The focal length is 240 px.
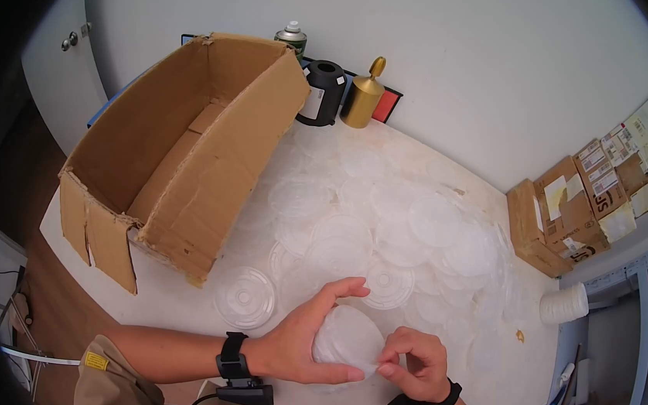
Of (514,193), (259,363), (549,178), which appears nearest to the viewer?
(259,363)

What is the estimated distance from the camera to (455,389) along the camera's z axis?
0.679ft

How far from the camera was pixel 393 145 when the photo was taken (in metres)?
0.508

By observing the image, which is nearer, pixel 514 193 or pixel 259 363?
pixel 259 363

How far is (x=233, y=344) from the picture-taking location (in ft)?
0.734

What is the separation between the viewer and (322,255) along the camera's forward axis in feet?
0.965

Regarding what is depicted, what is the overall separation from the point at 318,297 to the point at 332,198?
146mm

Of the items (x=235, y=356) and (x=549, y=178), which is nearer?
(x=235, y=356)

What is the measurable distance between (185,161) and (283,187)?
174 millimetres

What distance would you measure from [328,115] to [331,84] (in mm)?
79

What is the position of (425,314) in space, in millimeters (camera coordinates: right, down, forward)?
(156, 173, 317)

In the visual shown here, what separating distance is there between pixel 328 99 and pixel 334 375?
0.432 m

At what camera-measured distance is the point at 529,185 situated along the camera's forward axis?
459 mm

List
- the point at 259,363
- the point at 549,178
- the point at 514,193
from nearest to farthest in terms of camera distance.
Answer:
the point at 259,363 < the point at 549,178 < the point at 514,193

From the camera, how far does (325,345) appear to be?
20.8 centimetres

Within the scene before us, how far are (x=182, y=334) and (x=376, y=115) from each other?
56.1cm

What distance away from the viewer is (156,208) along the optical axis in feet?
0.521

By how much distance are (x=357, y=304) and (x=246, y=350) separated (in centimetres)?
16.2

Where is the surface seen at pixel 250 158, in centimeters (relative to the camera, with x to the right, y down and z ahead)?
(-8.3, -5.0, 25.9)

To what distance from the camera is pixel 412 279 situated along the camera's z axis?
303mm

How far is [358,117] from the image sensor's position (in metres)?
0.494

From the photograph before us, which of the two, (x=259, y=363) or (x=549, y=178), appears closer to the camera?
(x=259, y=363)

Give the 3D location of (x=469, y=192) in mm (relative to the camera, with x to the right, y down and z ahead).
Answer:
(354, -32, 504)
